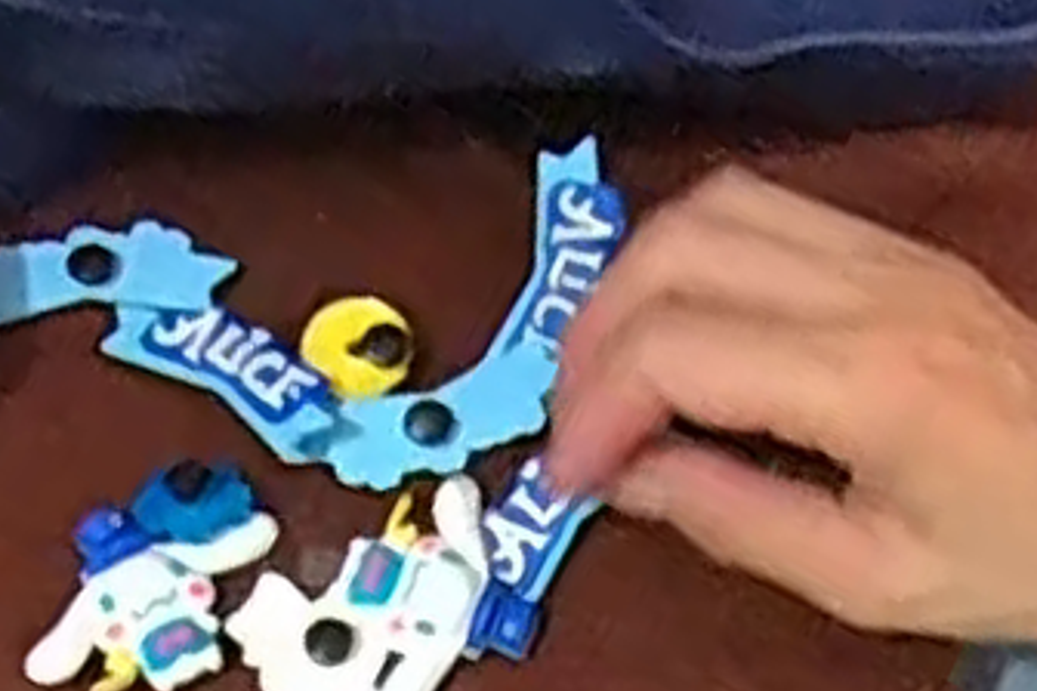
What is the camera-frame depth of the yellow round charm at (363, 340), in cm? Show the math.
Opposite edges: (297, 347), (415, 347)
Real size across the line of sight: about 2.6 cm
Apparent size = 415 - 297 = 118 px
Focal length: about 1880 px
Distance = focal length * real size / apparent size = 1880 * 2.6 / 118 = 41.4 cm
